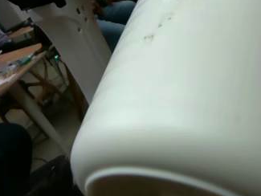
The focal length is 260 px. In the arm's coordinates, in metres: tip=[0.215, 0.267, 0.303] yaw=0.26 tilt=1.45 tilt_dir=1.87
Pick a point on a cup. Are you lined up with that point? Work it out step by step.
Cup: at (211, 69)
Going straight down, the gripper lands at: (168, 171)
Error right in the picture ≈ 0.024 m
Error up in the picture ≈ -0.019 m, after correcting for the viewing angle (in raw pixels, the point is above the landing spot)
Picture right, in the arm's axes = (cos(yaw), sin(yaw)) = (cos(0.26), sin(0.26)) = (0.966, 0.257)
Picture up, in the arm's axes = (-sin(yaw), cos(yaw)) = (-0.257, 0.966)
Move = error right * picture right + error up * picture up = 0.024 * (0.966, 0.257) + (-0.019) * (-0.257, 0.966) = (0.028, -0.012) m
Goal = tip + move = (0.215, 0.267) + (0.028, -0.012) = (0.243, 0.255) m
Distance to move = sqrt(0.028^2 + (-0.012)^2) = 0.030 m
Lined up (within 0.02 m)? 0.030 >= 0.02, so no
